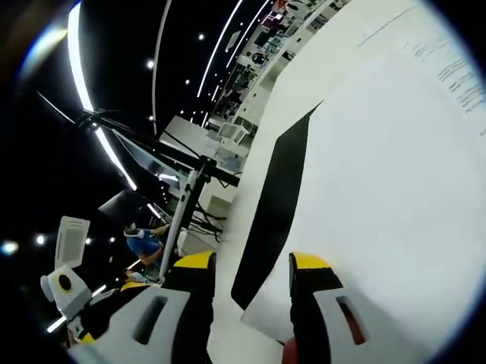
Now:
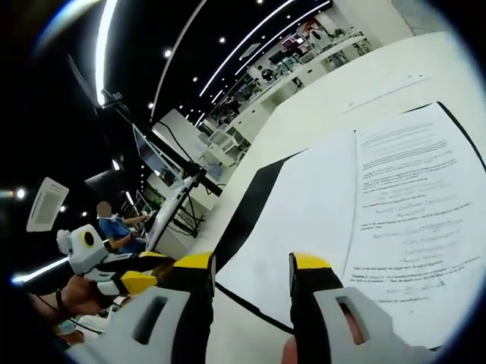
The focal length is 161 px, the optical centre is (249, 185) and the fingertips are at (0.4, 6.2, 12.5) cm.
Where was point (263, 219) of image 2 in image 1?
[304, 200]
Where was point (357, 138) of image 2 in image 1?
[399, 53]
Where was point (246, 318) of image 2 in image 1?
out of view
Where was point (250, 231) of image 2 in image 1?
[291, 221]
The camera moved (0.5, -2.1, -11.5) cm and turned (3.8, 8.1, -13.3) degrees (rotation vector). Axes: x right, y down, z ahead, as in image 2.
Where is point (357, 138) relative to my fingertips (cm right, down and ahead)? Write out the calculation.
In image 1: (399, 53)
Lens distortion: too large to triangulate
Depth by eye ≈ 21.3 cm
Right of the camera ≈ 17.8 cm
Down from the camera ≈ -7.8 cm
Offset = (right, down, depth) - fingertips = (17.8, -7.8, 21.3) - (0.4, 6.2, 12.5) = (17.4, -14.0, 8.8) cm
Would the fingertips close on that exact spot? no
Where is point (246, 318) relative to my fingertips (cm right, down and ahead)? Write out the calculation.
In image 1: out of view, so can't triangulate
Depth by eye ≈ 15.8 cm
Right of the camera ≈ -0.4 cm
Down from the camera ≈ 17.5 cm
Offset = (right, down, depth) - fingertips = (-0.4, 17.5, 15.8) - (0.4, 6.2, 12.5) = (-0.8, 11.3, 3.3) cm
Would the fingertips close on that exact spot? no
